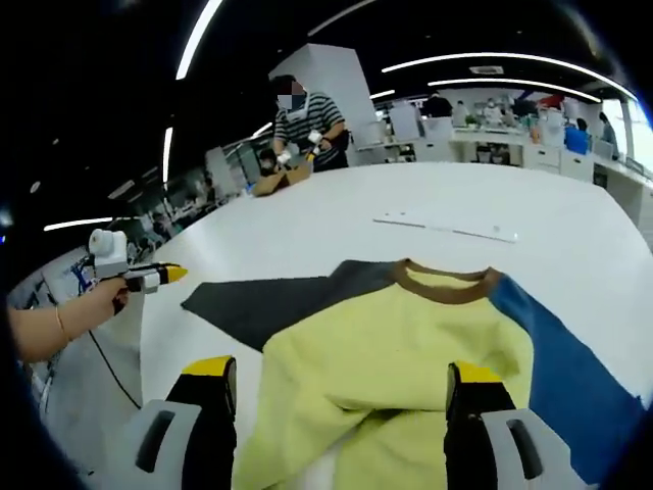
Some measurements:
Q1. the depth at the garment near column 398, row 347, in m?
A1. Looks like 0.192 m.

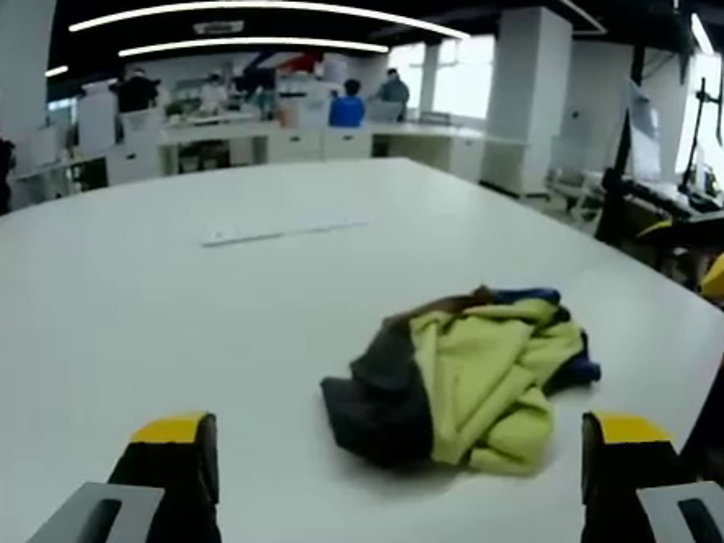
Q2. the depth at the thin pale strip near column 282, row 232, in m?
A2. Looks like 0.561 m.

